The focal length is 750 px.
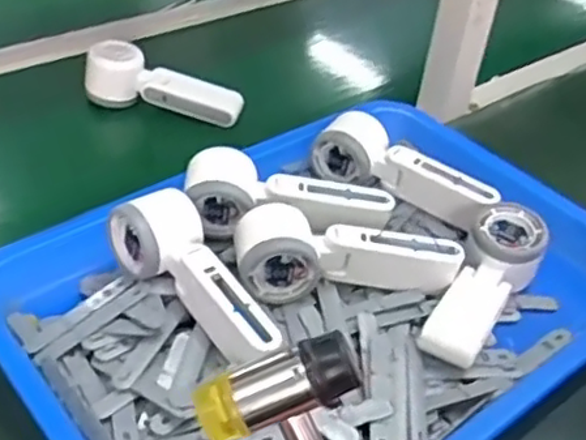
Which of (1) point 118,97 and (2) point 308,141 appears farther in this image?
(1) point 118,97

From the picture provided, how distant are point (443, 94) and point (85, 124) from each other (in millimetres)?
401

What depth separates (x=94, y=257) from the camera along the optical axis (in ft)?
1.926

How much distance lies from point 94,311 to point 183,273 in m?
0.071

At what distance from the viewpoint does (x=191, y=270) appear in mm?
526

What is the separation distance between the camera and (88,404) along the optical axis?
487mm

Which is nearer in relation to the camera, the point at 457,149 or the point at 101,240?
the point at 101,240

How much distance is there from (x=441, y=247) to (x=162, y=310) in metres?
0.215

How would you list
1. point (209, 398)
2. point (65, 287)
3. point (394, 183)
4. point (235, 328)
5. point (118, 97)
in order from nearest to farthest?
1. point (209, 398)
2. point (235, 328)
3. point (65, 287)
4. point (394, 183)
5. point (118, 97)

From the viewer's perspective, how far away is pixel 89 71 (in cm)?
79.2

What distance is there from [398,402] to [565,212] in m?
0.269

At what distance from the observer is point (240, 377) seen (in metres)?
0.273

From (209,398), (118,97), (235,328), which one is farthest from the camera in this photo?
(118,97)

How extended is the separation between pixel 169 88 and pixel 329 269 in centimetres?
32.8

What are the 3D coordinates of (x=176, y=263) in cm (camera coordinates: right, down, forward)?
(-8.4, 3.1, 54.2)

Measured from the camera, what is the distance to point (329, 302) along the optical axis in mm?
565

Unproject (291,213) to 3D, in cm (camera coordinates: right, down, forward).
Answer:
(-0.1, -0.5, 57.0)

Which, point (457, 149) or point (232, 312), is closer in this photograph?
point (232, 312)

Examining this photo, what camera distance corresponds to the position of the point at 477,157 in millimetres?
730

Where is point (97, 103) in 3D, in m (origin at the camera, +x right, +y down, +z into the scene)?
(-0.218, -0.130, 0.828)

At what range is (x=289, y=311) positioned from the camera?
1.835ft

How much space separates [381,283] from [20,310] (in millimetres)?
277

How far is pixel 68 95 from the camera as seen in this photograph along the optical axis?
32.81 inches
